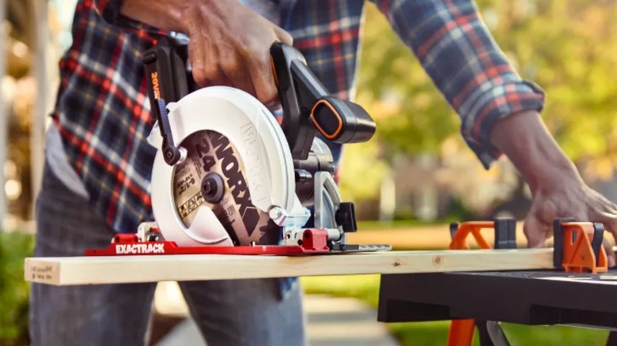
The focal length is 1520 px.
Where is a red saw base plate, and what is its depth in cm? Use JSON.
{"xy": [172, 248], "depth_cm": 182.1}
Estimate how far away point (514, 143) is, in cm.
228.1
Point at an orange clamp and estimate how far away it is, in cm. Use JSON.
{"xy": [581, 247], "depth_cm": 203.2}
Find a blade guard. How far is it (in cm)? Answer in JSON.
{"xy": [248, 144], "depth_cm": 182.4}
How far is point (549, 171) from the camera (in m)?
2.261
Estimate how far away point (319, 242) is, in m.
1.769
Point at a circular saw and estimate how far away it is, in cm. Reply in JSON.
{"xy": [245, 163], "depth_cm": 182.4}
